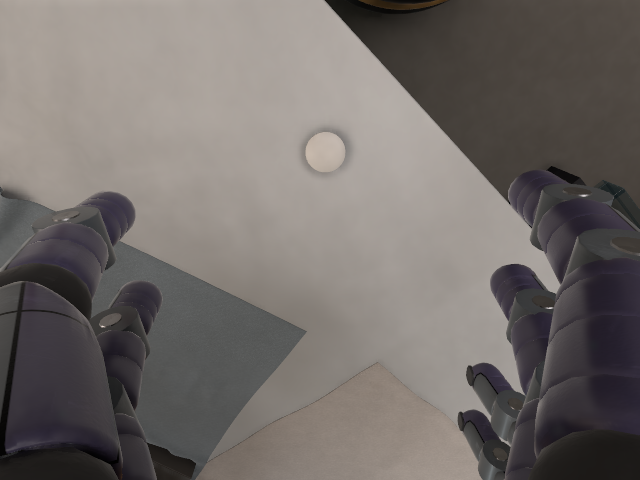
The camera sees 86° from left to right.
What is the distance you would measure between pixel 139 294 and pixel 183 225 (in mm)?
269

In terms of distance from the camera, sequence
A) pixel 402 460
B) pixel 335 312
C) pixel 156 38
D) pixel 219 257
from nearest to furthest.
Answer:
pixel 156 38, pixel 219 257, pixel 335 312, pixel 402 460

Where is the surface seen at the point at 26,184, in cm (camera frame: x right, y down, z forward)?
(-32.7, -6.2, 38.2)

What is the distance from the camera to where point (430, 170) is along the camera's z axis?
0.376 meters

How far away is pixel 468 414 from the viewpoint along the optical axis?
0.233 metres

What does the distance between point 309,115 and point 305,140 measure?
0.083ft

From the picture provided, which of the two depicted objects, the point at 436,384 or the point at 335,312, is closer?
the point at 335,312

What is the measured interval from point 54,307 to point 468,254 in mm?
426

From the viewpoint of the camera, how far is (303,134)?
359 mm

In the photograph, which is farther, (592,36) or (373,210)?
(592,36)

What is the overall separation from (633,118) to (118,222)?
145.4cm

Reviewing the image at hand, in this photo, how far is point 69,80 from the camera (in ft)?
1.101

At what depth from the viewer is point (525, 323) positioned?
0.125 meters

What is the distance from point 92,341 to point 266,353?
0.450 metres

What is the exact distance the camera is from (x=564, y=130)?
1.081 metres

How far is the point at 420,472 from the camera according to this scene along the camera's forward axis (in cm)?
62.3

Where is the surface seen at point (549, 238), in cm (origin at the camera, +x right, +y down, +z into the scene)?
(6.8, 0.0, 10.2)

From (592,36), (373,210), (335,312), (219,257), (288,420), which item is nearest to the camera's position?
(373,210)

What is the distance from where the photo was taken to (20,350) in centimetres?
5.6

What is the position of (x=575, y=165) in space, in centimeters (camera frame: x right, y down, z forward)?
(84.2, -24.6, 113.1)

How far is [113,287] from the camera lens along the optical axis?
0.443 m

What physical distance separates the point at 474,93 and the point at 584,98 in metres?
0.337
